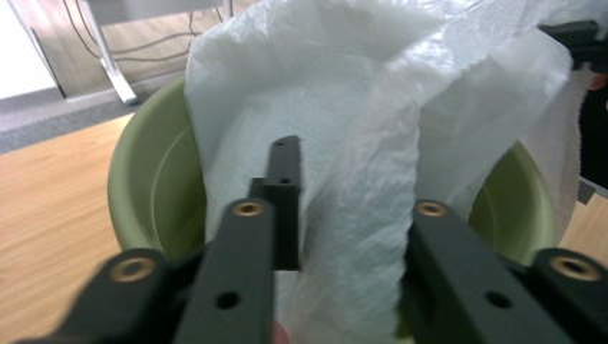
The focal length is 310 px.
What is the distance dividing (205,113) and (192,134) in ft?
0.076

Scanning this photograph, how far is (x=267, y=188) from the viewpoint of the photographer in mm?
83

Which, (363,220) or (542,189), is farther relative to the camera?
(542,189)

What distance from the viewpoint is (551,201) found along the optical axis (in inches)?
5.70

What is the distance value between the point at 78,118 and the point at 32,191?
4.324 ft

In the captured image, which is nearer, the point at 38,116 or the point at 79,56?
the point at 38,116

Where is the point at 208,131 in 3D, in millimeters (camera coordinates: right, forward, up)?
(-60, 197, 26)

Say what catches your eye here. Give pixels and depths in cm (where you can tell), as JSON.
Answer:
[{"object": "bag", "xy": [372, 144]}, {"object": "bucket", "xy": [151, 187], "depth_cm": 16.6}]

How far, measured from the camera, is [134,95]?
153.4 cm

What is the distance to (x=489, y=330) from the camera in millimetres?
46

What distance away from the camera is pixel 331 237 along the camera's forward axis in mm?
86

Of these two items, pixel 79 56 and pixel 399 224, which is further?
pixel 79 56

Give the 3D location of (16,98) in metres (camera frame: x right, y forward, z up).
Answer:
(-1.290, 1.390, 0.330)

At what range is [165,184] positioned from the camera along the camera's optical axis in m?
0.184

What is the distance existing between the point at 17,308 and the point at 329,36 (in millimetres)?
349

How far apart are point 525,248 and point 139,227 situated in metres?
0.153

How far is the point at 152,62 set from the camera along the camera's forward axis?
1.844 meters

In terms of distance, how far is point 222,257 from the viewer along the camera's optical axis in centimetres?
6.1
